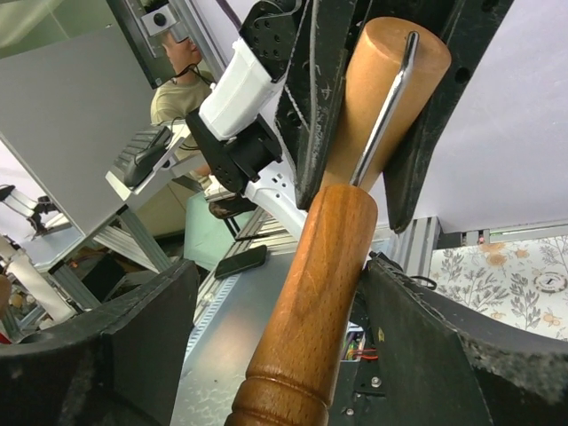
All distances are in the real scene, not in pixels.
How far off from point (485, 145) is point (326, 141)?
1.993 feet

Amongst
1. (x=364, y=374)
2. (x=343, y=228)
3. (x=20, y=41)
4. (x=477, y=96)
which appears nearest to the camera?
(x=343, y=228)

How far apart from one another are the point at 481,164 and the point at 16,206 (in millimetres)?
3006

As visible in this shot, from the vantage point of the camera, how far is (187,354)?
78.9 cm

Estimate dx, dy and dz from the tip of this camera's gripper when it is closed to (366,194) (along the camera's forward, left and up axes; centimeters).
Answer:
(0.9, -3.6, 2.7)

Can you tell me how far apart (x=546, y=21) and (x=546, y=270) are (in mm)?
359

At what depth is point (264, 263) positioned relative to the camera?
3.138 feet

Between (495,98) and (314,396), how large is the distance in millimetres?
661

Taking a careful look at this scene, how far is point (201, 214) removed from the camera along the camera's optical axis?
2460 mm

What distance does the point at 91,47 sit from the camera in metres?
2.22

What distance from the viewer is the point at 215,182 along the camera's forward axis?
4.960 ft

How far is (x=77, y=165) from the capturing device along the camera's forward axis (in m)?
2.12

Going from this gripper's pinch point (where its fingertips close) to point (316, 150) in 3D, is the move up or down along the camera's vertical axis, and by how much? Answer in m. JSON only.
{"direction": "up", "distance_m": 0.049}

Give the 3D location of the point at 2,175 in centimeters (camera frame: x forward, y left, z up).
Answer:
(273.0, 203.1, 27.2)

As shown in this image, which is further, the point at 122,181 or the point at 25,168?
the point at 25,168

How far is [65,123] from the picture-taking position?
208.5cm

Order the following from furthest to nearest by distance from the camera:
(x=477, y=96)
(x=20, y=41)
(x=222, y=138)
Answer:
(x=20, y=41) → (x=477, y=96) → (x=222, y=138)

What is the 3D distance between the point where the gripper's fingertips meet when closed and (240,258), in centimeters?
86.9

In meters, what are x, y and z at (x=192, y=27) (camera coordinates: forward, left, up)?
(0.724, 0.174, 0.350)

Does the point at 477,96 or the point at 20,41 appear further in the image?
the point at 20,41

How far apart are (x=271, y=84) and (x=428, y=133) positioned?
0.24 m

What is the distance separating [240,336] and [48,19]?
351.5 cm

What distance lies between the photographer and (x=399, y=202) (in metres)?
0.19

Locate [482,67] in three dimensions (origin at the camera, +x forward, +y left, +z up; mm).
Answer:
(606, -314, 230)

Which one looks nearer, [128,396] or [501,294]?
[128,396]

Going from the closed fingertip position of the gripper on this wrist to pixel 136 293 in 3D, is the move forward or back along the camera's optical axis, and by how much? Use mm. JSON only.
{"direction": "back", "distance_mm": 45}

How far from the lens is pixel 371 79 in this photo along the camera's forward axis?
6.49 inches
